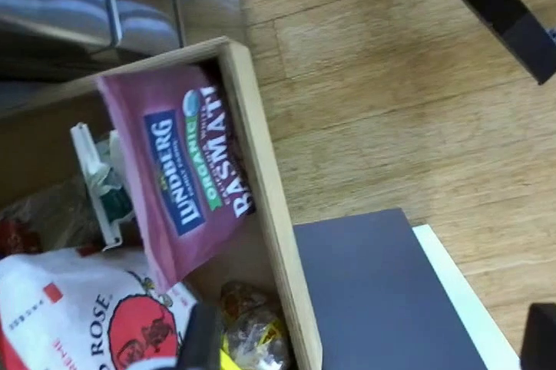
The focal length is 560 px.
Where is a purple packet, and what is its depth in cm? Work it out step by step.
Position in the image: (167, 103)
Endpoints: (155, 70), (209, 258)
Span in pixels = √((209 - 155)² + (258 - 70)²) = 196 px
True span ≈ 14.2 cm
Depth = focal length × true span / span in pixels = 560 × 14.2 / 196 = 40.6 cm
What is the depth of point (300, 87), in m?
1.270
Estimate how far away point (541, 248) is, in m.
1.292
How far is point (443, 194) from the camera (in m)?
1.291
